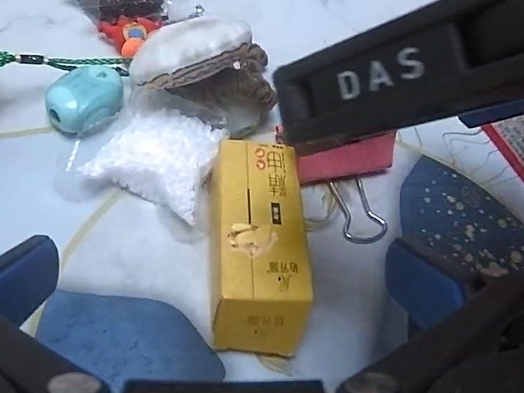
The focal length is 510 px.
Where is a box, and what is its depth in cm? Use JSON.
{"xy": [260, 271], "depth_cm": 17.0}
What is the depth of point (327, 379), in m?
0.181
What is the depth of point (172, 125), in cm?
23.8
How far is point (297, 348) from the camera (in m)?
0.190
